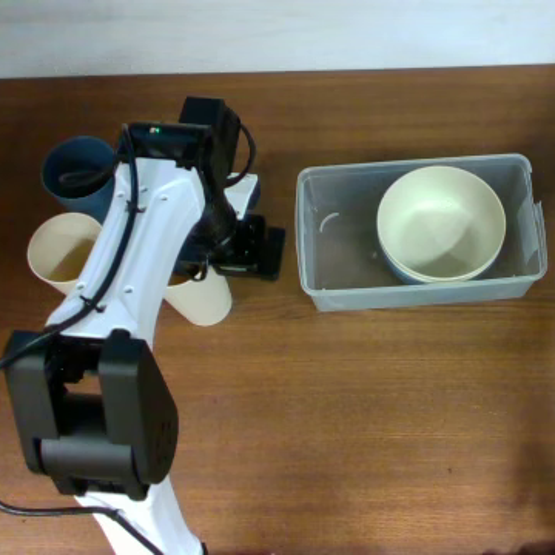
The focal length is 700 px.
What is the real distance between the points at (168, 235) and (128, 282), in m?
0.065
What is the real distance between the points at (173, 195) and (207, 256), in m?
0.190
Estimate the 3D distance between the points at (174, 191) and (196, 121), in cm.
14.5
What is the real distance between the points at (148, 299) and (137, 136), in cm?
16.4
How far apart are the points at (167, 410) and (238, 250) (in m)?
0.276
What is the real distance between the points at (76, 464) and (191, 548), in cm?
21.6
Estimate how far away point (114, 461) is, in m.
0.490
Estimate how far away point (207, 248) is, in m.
0.728
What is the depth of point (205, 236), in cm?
70.8
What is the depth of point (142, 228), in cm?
53.4
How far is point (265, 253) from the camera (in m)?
0.782
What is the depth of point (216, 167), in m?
0.624
